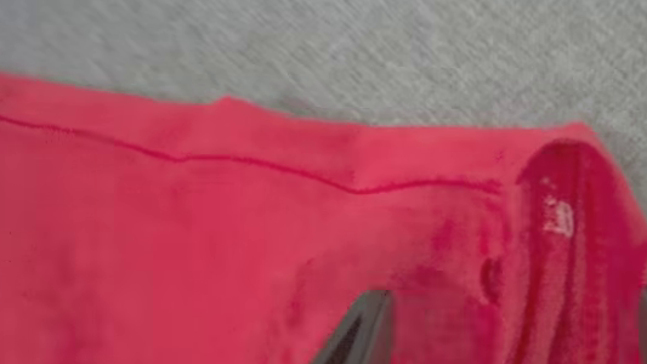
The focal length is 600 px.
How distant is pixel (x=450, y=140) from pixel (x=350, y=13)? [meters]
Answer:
roughly 0.048 meters
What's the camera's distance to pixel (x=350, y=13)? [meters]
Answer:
Approximately 0.165 meters.
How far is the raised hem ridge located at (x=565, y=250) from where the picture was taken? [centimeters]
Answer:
The raised hem ridge located at (x=565, y=250) sits about 12.5 centimeters away.
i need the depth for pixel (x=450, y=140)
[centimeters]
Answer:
Maybe 13.9 centimeters.
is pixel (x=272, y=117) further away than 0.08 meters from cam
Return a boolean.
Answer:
True
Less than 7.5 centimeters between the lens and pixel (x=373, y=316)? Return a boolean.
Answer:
False
